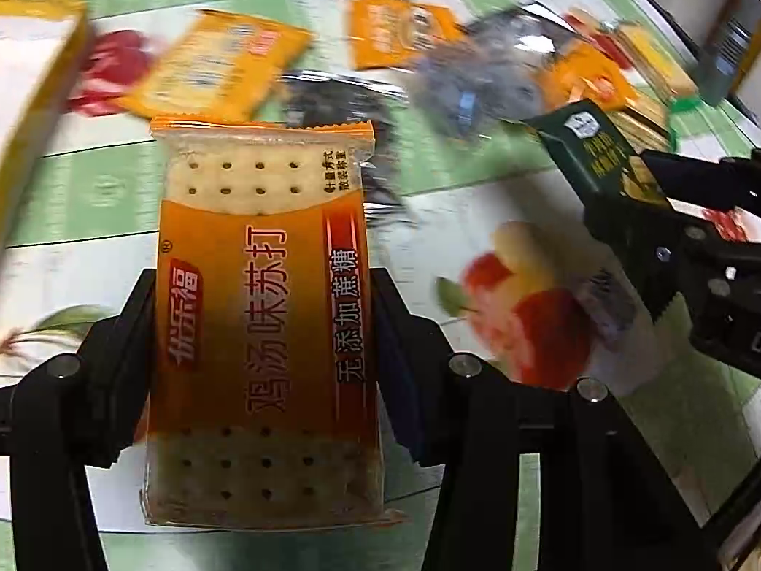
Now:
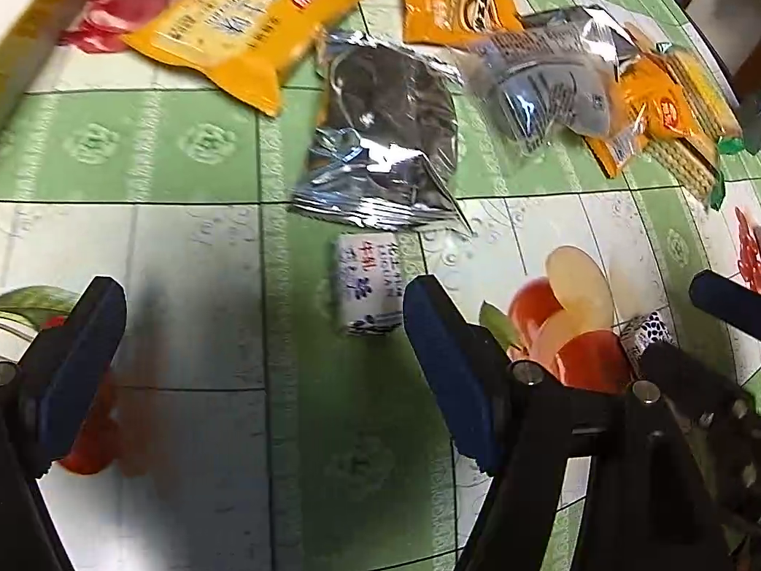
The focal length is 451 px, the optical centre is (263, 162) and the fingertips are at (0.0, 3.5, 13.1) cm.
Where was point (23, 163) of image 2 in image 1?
[50, 212]
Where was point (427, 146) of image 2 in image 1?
[371, 157]
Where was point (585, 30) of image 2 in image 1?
[517, 28]
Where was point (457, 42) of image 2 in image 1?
[399, 62]
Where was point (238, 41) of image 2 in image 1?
[210, 93]
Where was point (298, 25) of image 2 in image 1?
[258, 72]
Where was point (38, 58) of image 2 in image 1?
[48, 125]
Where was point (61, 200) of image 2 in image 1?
[85, 237]
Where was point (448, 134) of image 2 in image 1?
[389, 145]
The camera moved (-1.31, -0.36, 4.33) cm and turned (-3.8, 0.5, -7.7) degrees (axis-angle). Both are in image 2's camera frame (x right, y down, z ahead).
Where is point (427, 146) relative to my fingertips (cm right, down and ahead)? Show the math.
Match in image 1: (371, 157)
Lens distortion: too large to triangulate
Depth by eye ≈ 15.8 cm
Right of the camera ≈ 6.0 cm
Down from the camera ≈ -0.6 cm
From the fingertips = (right, down, depth) - fingertips = (6.0, -0.6, 15.8) - (0.0, 3.5, 13.1) = (6.0, -4.1, 2.7) cm
Between the fingers? no
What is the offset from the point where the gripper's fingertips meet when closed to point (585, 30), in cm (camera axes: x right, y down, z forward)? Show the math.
Match in image 1: (517, 28)
Lens distortion: too large to triangulate
Depth by eye ≈ 18.8 cm
Right of the camera ≈ 17.2 cm
Down from the camera ≈ -7.1 cm
From the fingertips = (right, down, depth) - fingertips = (17.2, -7.1, 18.8) - (0.0, 3.5, 13.1) = (17.2, -10.6, 5.7) cm
Between the fingers? no
